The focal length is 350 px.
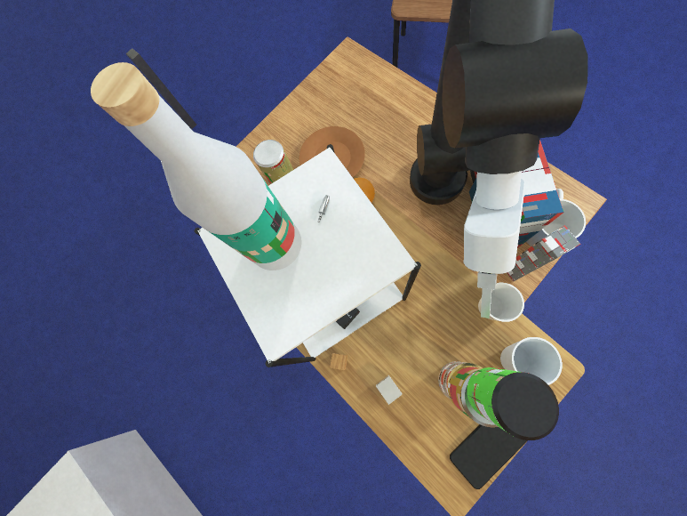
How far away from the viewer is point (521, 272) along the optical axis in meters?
0.670

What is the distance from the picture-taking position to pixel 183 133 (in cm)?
23.5

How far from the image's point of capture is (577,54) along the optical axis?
0.293 m

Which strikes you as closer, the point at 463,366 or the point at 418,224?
the point at 463,366

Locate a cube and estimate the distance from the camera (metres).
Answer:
(339,361), 0.692 metres

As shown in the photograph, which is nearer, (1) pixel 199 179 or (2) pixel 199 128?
(1) pixel 199 179

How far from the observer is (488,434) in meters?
0.649

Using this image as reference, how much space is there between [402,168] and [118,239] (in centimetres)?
176.6

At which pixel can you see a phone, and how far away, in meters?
(484,454), 0.641 meters

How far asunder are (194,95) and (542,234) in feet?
7.086

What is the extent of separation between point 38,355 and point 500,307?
7.270 ft

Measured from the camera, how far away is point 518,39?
0.302 m

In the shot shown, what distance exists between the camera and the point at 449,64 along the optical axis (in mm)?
347

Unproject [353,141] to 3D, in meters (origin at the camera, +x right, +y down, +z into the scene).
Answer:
(0.023, -0.281, 0.837)

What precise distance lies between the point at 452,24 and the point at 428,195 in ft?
1.185

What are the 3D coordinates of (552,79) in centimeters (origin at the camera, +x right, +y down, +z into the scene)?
(17.9, -15.3, 29.7)

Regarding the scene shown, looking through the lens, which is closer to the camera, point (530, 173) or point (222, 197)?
point (222, 197)

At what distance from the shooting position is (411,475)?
146.6cm

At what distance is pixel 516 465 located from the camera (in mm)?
1435

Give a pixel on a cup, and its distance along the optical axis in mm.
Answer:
(505, 302), 698 mm
